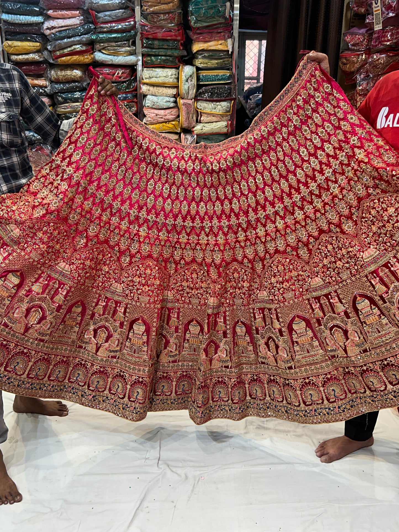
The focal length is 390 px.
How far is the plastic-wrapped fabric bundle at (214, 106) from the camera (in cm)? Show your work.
Opposite edges: (195, 106), (232, 106)
Physical size ≈ 30.1 cm
Apparent size = 232 − 195 = 37 px
Distance from the camera = focal length × physical size / apparent size = 390 × 30.1 / 37 = 317.3 cm
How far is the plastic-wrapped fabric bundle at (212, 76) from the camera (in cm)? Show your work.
Opposite edges: (197, 77), (232, 76)
Physical size ≈ 28.8 cm
Apparent size = √((232 − 197)² + (77 − 76)²) = 35 px
Distance from the camera = focal length × physical size / apparent size = 390 × 28.8 / 35 = 320.9 cm
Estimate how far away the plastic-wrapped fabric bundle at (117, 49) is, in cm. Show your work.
Opposite edges: (94, 49), (135, 47)
Physical size ≈ 33.6 cm
Apparent size = √((135 − 94)² + (49 − 47)²) = 41 px
Distance from the camera = focal length × physical size / apparent size = 390 × 33.6 / 41 = 319.6 cm
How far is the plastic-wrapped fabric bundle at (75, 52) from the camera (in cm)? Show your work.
Opposite edges: (52, 54), (93, 46)
Physical size ≈ 34.4 cm
Apparent size = √((93 − 52)² + (54 − 46)²) = 42 px
Distance from the camera = focal length × physical size / apparent size = 390 × 34.4 / 42 = 319.4 cm
